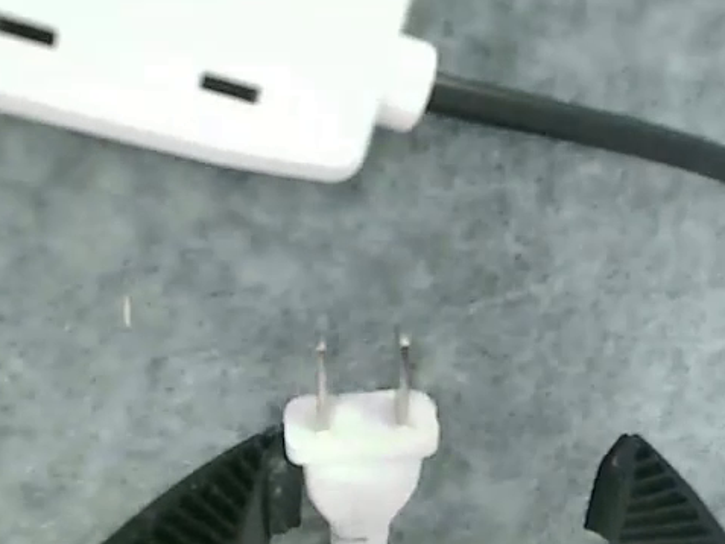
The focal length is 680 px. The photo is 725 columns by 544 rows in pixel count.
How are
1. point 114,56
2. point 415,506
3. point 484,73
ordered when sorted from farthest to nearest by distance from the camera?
1. point 415,506
2. point 484,73
3. point 114,56

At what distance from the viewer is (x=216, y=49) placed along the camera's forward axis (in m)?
0.073

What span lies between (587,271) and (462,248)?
2.2 cm

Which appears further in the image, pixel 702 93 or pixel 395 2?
pixel 702 93

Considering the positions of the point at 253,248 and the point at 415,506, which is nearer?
the point at 253,248

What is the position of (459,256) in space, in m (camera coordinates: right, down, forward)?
(0.015, -0.002, 0.109)

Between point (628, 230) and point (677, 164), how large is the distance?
0.48 inches

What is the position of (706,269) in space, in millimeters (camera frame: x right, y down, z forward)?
(59, 0, 119)

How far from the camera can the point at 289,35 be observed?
0.075 m

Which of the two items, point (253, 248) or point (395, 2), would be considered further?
point (253, 248)

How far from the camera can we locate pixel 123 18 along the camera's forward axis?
0.070m

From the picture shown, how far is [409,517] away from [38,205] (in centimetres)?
8.2

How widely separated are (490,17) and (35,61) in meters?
0.059

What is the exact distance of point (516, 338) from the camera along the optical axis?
0.116m

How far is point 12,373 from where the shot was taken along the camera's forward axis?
0.101m

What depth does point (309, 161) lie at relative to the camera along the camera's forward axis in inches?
3.17

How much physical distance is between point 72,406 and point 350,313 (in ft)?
0.148

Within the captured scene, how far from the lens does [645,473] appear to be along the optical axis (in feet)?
0.341

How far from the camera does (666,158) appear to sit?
0.109 meters

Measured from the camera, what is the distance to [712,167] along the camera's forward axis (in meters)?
0.111

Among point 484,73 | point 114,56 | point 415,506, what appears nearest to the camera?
point 114,56

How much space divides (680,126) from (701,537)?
61 millimetres

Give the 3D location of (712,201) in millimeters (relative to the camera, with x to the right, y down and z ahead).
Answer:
(57, -12, 114)
